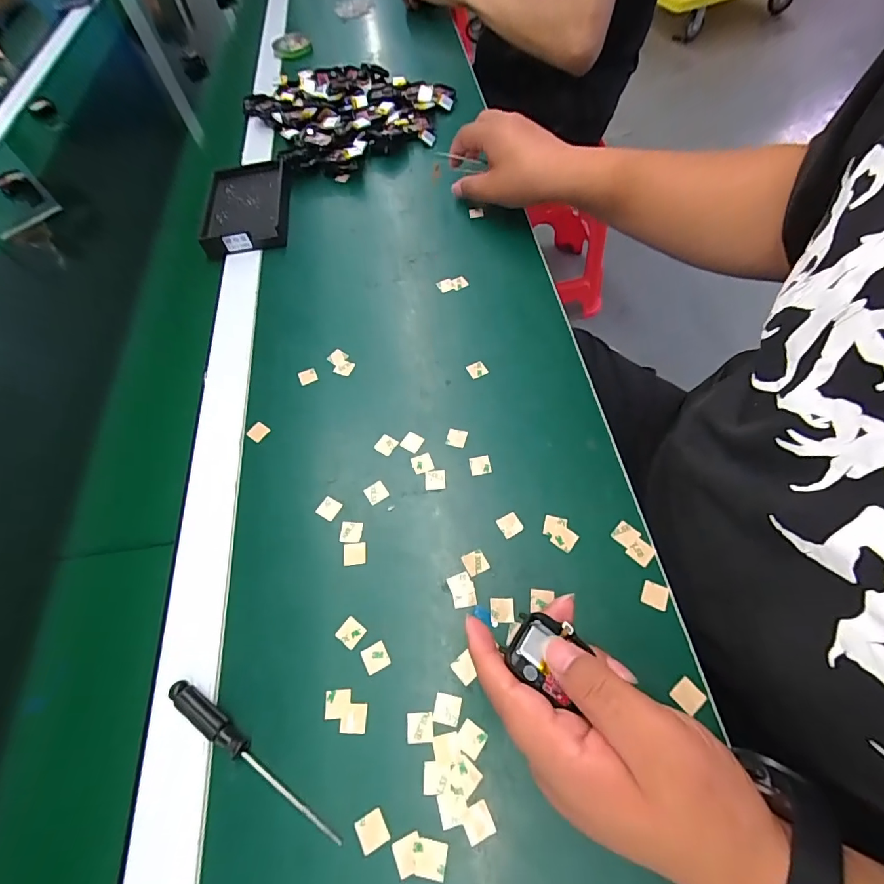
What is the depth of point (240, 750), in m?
0.255
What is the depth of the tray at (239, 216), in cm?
52.5
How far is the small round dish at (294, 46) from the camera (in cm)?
76.1
